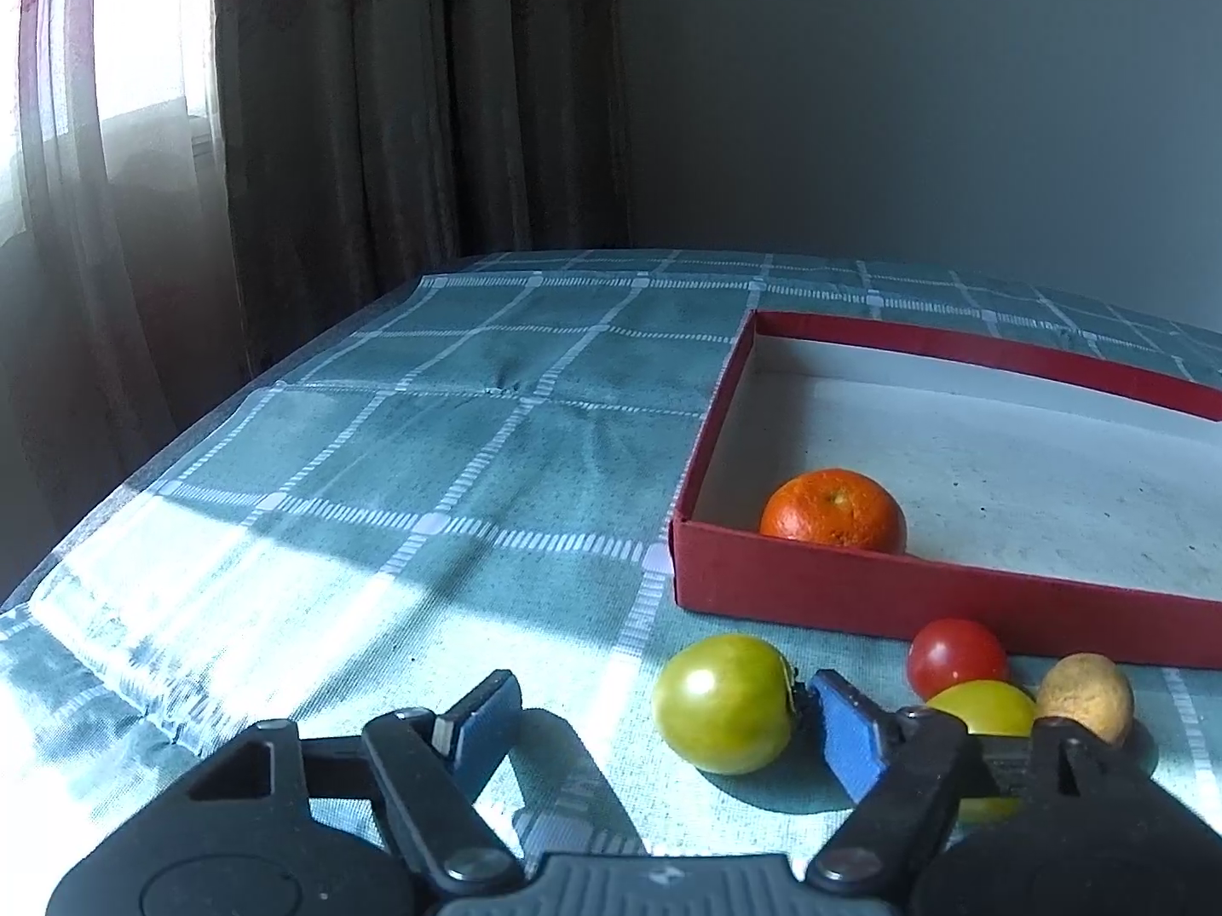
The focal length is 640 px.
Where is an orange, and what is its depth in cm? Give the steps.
Location: (844, 508)
Edge pixels: (769, 499), (902, 515)
Span in the image = √((902 − 769)² + (515 − 499)²) = 134 px
Actual span ≈ 4.0 cm
Depth = focal length × actual span ÷ span in the image = 640 × 4.0 ÷ 134 = 19.1 cm
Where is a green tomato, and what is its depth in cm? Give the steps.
Location: (722, 696)
Edge pixels: (653, 704), (792, 704)
Span in the image = 792 − 653 = 139 px
Actual span ≈ 3.2 cm
Depth = focal length × actual span ÷ span in the image = 640 × 3.2 ÷ 139 = 14.7 cm
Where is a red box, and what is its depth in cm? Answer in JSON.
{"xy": [911, 404], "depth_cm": 29.6}
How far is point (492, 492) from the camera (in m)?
0.246
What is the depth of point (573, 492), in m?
0.246
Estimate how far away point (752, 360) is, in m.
0.309
